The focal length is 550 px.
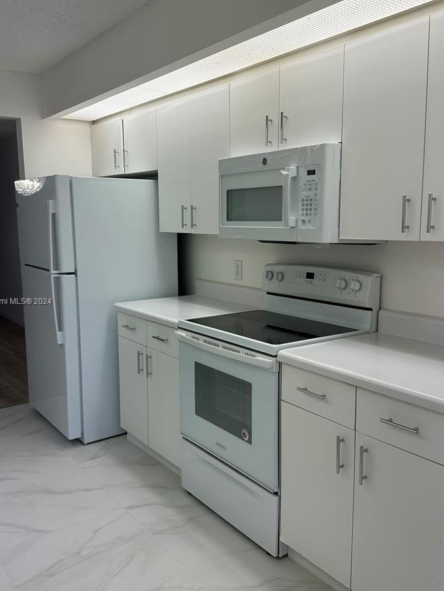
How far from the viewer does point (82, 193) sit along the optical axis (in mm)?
3296

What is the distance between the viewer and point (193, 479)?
278 centimetres

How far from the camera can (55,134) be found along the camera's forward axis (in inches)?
161

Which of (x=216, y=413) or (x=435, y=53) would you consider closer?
(x=435, y=53)

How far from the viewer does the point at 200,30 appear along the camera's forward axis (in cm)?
241

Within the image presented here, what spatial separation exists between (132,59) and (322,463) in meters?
2.23

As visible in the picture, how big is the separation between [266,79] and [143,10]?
2.50ft

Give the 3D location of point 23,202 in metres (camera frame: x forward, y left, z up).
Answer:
(3.69, 1.32, 0.62)

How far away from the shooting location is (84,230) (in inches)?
132

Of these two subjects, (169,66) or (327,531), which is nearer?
(327,531)

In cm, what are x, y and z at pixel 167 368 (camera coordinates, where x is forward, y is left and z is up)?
(299, 29, -40)

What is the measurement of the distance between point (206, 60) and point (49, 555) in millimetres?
2326

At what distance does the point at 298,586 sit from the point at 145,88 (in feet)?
8.65

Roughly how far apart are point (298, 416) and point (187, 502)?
3.29ft

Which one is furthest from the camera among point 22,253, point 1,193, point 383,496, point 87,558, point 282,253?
point 1,193

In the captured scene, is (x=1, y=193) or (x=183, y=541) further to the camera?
(x=1, y=193)

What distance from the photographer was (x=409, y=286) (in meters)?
2.36

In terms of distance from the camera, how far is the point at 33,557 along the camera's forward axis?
7.77ft

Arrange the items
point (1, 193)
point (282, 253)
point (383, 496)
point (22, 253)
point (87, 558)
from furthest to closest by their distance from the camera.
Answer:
point (1, 193)
point (22, 253)
point (282, 253)
point (87, 558)
point (383, 496)

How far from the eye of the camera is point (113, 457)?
334 centimetres

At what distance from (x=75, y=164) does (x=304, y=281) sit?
2.26 meters

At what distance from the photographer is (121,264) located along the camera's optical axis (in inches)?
139

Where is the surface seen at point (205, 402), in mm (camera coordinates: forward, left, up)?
(2635, 80, -510)
